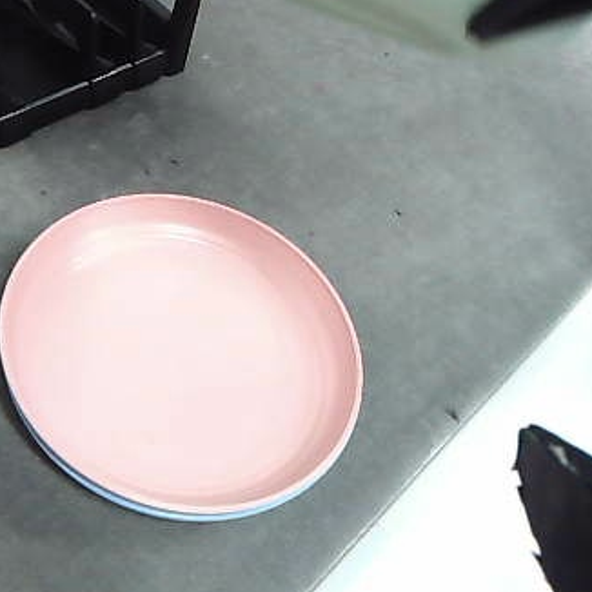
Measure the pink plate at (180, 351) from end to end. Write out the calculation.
Actual size ≈ 20.2 cm
Opposite edges: (13, 271), (348, 438)
Size in pixels = √((348 − 13)² + (438 − 271)²) = 374 px
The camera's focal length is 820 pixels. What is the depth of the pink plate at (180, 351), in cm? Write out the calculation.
Distance = focal length × actual size ÷ size in pixels = 820 × 20.2 ÷ 374 = 44.3 cm
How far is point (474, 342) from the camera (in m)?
0.541
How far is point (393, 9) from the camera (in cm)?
23.0
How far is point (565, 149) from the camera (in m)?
0.696
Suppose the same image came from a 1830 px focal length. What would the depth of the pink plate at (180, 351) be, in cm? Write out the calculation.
Distance = focal length × actual size ÷ size in pixels = 1830 × 20.2 ÷ 374 = 98.8 cm
